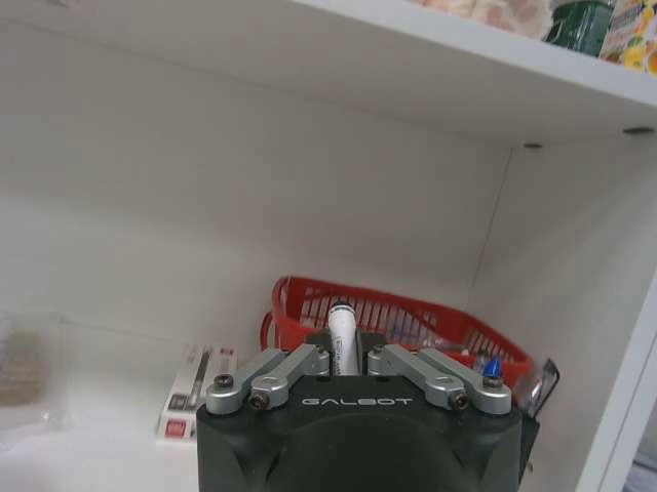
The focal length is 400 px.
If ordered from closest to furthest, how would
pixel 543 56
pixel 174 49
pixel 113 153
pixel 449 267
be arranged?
pixel 543 56 → pixel 174 49 → pixel 113 153 → pixel 449 267

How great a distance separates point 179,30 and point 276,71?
94 mm

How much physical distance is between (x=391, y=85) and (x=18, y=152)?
16.25 inches

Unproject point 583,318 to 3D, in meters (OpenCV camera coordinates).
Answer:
(0.217, 0.058, 0.334)

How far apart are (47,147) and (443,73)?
42.7 cm

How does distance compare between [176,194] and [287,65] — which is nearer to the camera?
[287,65]

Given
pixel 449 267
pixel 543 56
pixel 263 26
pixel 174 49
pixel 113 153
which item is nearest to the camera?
pixel 543 56

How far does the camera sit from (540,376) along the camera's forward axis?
10.67 inches

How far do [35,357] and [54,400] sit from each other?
62mm

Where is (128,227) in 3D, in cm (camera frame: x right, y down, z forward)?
(-22.9, -2.6, 47.0)

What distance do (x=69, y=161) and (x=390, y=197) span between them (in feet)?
1.23

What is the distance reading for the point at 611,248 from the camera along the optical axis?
32.2 centimetres

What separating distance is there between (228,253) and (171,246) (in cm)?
6.7

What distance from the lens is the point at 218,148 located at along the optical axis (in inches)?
18.26

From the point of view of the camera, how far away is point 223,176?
47.0 centimetres

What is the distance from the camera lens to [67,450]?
29.1cm

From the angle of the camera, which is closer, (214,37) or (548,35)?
(214,37)

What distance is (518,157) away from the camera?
18.98 inches

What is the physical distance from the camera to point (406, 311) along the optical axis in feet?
1.67

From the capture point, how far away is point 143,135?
1.490ft

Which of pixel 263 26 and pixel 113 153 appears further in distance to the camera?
pixel 113 153

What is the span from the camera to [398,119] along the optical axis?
18.42 inches

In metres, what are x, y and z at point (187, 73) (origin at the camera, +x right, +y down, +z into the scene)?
(-0.153, -0.197, 0.447)
